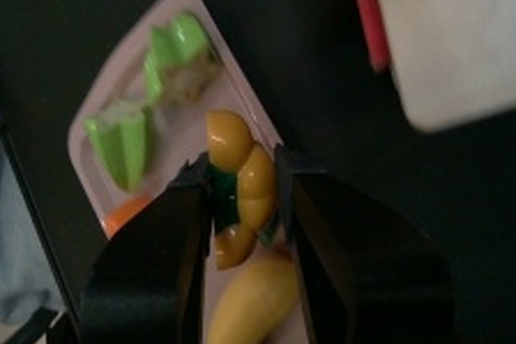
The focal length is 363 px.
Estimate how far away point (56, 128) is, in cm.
31.9
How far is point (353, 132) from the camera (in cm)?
21.5
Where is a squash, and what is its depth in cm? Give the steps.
Position in the image: (247, 303)
Edge pixels: (217, 303), (273, 331)
Apparent size = √((273 - 217)² + (331 - 303)²) = 63 px
Real size ≈ 3.8 cm
Distance = focal length × real size / apparent size = 363 × 3.8 / 63 = 21.9 cm
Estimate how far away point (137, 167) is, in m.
0.257
